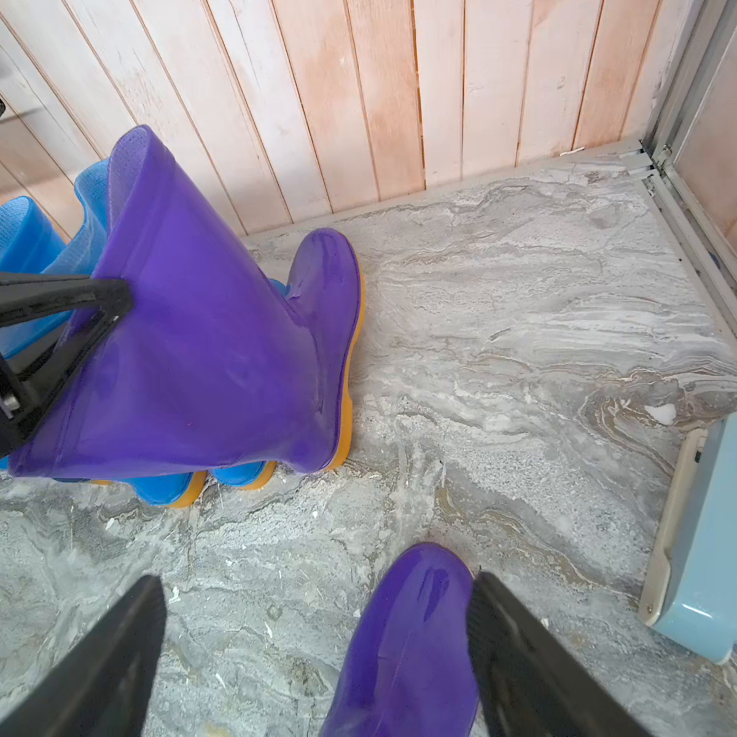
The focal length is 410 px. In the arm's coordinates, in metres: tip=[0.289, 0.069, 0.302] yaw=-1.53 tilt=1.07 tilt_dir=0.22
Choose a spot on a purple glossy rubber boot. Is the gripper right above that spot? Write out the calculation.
Purple glossy rubber boot: at (406, 692)
Where the gripper would land: (427, 636)
Error right in the image ≈ -0.017 m
Error up in the image ≈ -0.028 m
Image right, in the arm's axes = (cos(yaw), sin(yaw)) = (cos(-1.53), sin(-1.53)) = (0.041, -0.999)
Image up, in the arm's axes = (-sin(yaw), cos(yaw)) = (0.999, 0.041)
Move = error right × image right + error up × image up = -0.017 × (0.041, -0.999) + (-0.028) × (0.999, 0.041) = (-0.029, 0.016) m
Target = tip + move = (0.289, 0.069) + (-0.029, 0.016) = (0.260, 0.085) m
Distance to move = √((-0.029)² + 0.016²) = 0.033 m
Lined up (within 0.02 m)? 0.033 ≥ 0.02, so no
